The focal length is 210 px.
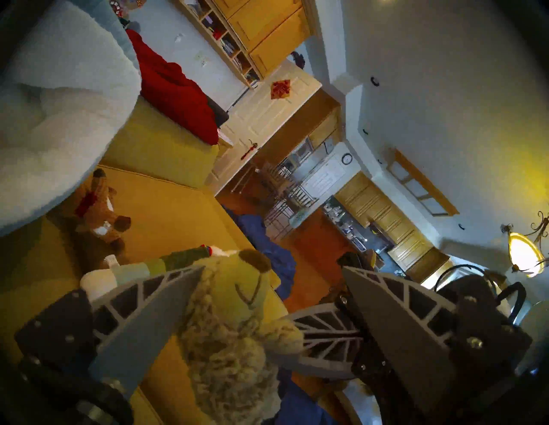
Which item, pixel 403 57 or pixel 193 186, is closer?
pixel 193 186

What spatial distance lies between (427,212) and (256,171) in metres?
3.844

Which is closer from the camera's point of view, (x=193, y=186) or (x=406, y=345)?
(x=406, y=345)

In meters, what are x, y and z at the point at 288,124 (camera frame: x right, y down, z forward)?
(0.272, -1.599, 3.698)

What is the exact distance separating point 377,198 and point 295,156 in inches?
93.31

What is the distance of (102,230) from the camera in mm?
338

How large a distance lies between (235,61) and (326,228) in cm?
339.2

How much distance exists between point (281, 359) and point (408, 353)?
0.215 ft

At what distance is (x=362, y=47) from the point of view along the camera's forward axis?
7.168 feet

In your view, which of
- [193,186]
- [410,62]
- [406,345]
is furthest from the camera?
[410,62]

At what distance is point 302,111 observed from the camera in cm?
363.6

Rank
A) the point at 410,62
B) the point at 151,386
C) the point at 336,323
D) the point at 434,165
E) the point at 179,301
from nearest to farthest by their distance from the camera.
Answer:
the point at 179,301, the point at 336,323, the point at 151,386, the point at 410,62, the point at 434,165

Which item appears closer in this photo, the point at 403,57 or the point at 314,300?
the point at 403,57

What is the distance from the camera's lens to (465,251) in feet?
11.786

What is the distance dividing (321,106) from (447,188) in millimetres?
2511

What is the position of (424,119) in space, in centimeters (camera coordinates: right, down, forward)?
(189.9, -117.9, 234.9)

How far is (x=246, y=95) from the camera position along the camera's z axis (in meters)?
2.696

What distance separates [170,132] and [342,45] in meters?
2.869

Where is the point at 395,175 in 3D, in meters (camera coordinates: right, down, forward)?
(2.579, -0.788, 4.221)

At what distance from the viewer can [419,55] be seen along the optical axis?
1.614m

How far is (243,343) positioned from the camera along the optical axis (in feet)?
0.303

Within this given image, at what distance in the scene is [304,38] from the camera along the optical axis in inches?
86.40

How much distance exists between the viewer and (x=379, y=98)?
9.328 ft
